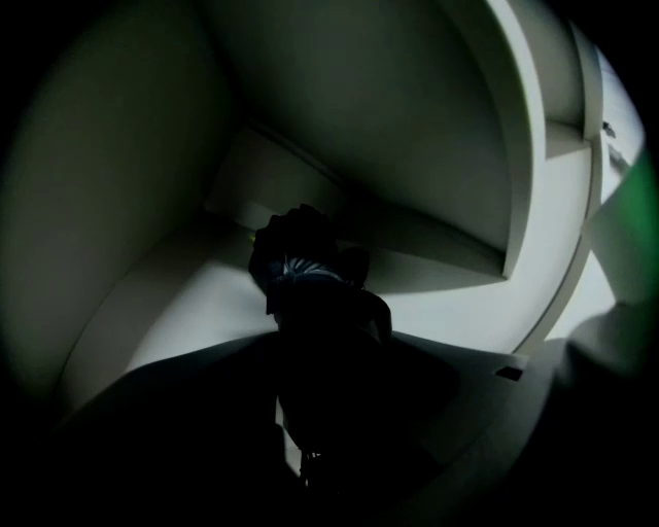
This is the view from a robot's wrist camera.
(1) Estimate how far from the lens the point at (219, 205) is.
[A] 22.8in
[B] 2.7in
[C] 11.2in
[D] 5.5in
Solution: [C] 11.2in
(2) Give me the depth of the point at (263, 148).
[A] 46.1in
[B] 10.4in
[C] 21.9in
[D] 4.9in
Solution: [B] 10.4in
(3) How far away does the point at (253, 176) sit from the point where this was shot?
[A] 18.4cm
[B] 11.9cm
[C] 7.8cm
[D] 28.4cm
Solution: [D] 28.4cm
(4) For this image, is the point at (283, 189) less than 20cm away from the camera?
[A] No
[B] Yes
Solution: [A] No
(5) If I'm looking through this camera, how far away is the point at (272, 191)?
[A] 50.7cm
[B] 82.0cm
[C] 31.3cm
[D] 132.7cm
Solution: [C] 31.3cm
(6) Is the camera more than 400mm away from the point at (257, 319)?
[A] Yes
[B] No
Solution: [B] No
